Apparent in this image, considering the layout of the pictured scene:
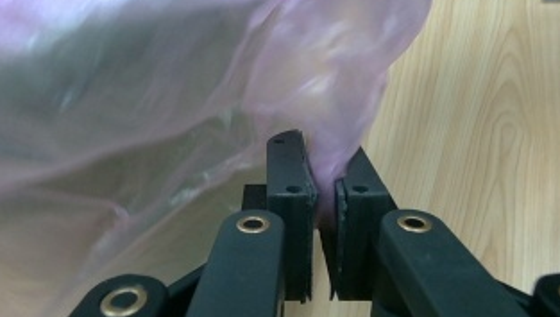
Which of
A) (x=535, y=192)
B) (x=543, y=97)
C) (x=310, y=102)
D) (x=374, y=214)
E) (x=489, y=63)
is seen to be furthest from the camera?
(x=489, y=63)

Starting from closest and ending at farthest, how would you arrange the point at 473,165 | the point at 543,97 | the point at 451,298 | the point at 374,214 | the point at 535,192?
the point at 451,298 → the point at 374,214 → the point at 535,192 → the point at 473,165 → the point at 543,97

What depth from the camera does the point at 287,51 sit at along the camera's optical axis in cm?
11.9

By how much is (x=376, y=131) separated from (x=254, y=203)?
235 millimetres

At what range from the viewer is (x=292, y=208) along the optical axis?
8.3cm

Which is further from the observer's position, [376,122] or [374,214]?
[376,122]

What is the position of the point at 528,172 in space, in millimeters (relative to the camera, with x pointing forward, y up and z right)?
(254, -9, 164)

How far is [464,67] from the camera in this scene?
33.9 centimetres

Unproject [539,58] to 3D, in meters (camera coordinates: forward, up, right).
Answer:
(0.325, 0.084, 0.218)

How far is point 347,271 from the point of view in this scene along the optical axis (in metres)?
0.085

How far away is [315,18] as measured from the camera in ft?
0.397

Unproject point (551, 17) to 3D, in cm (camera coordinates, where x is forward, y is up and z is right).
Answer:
(35.7, 13.1, 25.1)

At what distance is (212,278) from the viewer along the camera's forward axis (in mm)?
60

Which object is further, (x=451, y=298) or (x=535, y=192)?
(x=535, y=192)

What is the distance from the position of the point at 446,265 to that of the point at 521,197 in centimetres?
22.0

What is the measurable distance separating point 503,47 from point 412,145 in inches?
5.65

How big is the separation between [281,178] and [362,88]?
0.128ft

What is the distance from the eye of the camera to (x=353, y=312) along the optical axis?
221 millimetres

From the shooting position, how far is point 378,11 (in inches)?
4.77

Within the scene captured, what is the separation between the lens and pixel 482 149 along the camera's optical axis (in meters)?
0.275

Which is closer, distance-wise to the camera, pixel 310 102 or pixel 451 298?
pixel 451 298

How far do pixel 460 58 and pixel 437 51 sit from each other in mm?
24
